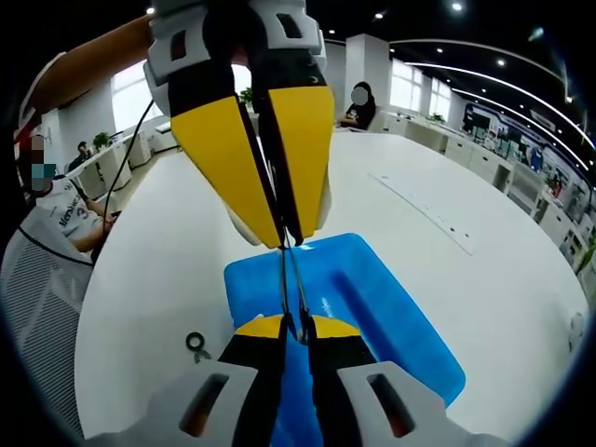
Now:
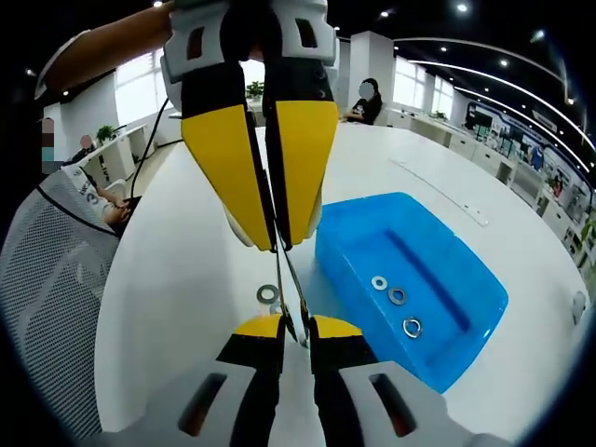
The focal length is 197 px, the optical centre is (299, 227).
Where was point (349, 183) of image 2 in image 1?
hidden
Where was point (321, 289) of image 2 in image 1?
hidden
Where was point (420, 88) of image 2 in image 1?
[417, 90]
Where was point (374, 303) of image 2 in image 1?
hidden
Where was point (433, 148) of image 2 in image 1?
[425, 156]
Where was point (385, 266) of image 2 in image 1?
hidden
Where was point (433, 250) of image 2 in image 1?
[384, 309]
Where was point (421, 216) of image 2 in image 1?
[372, 266]
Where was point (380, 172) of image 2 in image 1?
[352, 192]
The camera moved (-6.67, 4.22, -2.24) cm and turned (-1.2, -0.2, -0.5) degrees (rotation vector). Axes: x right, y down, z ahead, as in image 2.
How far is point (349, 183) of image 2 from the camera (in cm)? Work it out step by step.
Same point in image 1: hidden, so can't triangulate
Depth by eye ≈ 32.2 cm
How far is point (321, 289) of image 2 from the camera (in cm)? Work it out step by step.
Same point in image 1: hidden, so can't triangulate
Depth by eye ≈ 16.7 cm
